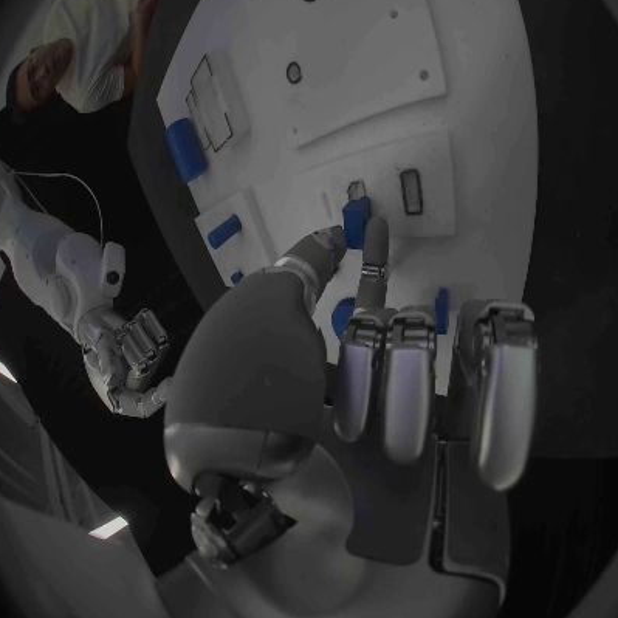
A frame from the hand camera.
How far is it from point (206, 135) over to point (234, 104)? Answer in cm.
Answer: Approximately 4.8 centimeters.
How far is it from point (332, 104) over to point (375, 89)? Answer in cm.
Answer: Approximately 2.8 centimeters.
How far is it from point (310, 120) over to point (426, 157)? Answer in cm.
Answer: Approximately 7.4 centimeters.
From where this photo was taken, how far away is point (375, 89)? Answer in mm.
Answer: Approximately 82 millimeters.
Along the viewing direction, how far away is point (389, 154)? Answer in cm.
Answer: Approximately 9.9 centimeters.
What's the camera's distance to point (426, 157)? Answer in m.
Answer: Approximately 0.088 meters.
